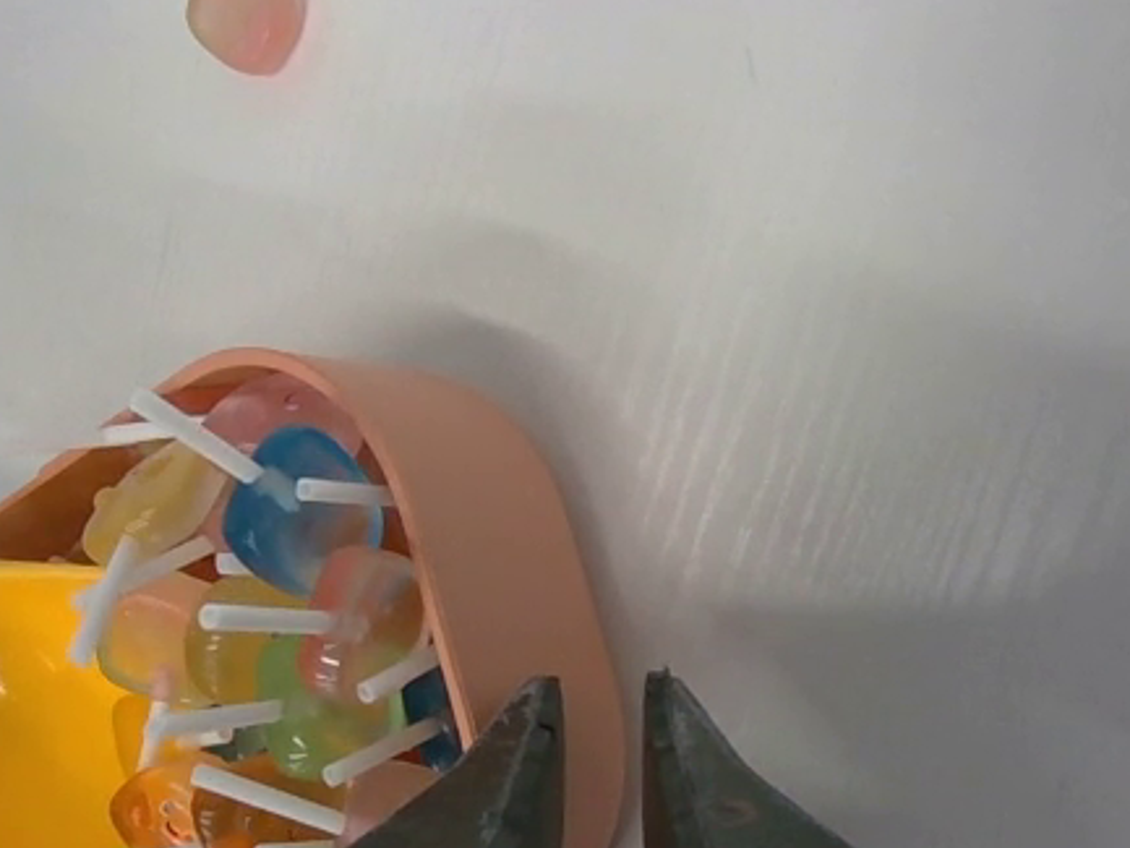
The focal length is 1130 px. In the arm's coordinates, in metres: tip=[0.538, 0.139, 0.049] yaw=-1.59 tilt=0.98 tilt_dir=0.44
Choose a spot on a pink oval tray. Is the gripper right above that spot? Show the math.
Pink oval tray: at (481, 520)
Spot straight below the gripper: (709, 676)
Offset right in the picture ≈ -0.018 m
Offset up in the picture ≈ 0.025 m
Picture right, in the arm's axes = (cos(yaw), sin(yaw)) = (cos(-1.59), sin(-1.59)) = (-0.019, -1.000)
Picture up, in the arm's axes = (-sin(yaw), cos(yaw)) = (1.000, -0.019)
Move = offset right × picture right + offset up × picture up = -0.018 × (-0.019, -1.000) + 0.025 × (1.000, -0.019) = (0.025, 0.018) m
Goal = tip + move = (0.538, 0.139) + (0.025, 0.018) = (0.563, 0.157) m
Distance to move = √(0.025² + 0.018²) = 0.031 m
Lined up (within 0.02 m)? 0.031 ≥ 0.02, so no
